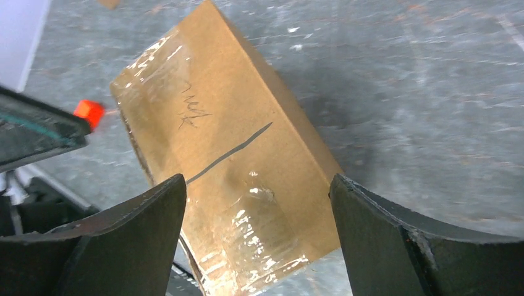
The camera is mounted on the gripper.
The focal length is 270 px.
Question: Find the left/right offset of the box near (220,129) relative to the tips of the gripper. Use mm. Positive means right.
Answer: -25

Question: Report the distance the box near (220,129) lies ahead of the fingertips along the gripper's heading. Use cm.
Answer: 4.4

